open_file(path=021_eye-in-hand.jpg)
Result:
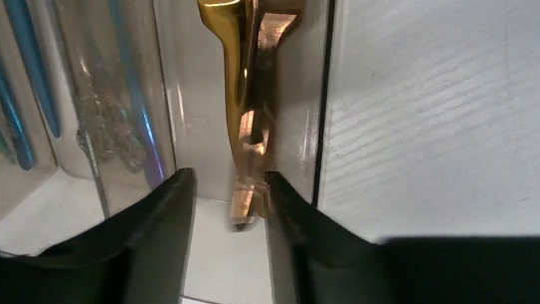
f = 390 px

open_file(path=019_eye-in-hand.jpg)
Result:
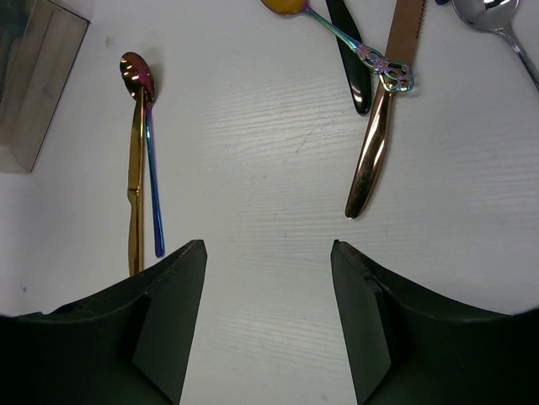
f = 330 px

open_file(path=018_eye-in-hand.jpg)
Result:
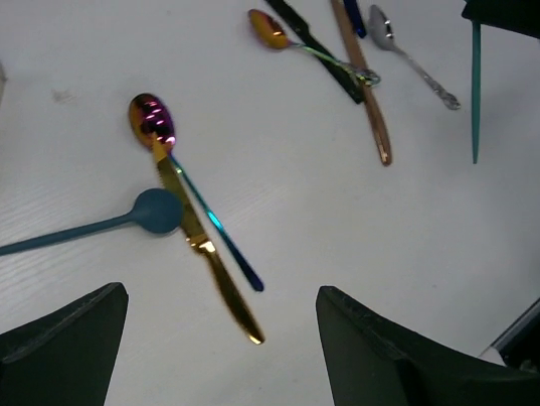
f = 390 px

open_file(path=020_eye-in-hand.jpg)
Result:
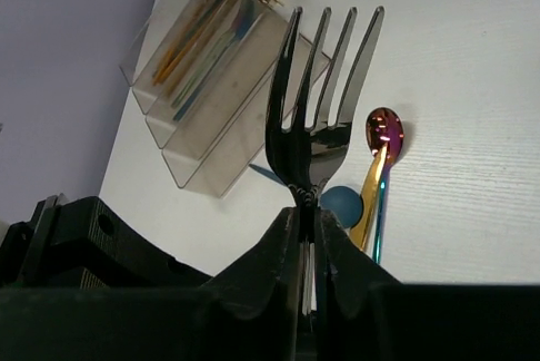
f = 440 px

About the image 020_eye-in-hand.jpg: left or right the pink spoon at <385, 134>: Right
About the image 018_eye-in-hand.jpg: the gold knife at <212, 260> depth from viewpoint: 359 millimetres
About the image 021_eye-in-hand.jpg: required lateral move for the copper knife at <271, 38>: Right
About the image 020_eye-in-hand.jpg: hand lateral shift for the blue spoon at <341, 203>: Right by 33 millimetres
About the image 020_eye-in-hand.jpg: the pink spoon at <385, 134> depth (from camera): 403 millimetres
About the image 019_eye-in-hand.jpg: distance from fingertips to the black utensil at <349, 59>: 165 millimetres
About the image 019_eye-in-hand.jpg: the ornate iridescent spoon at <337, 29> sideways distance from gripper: Right by 51 millimetres
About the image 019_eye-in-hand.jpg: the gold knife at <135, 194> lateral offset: Left by 141 millimetres
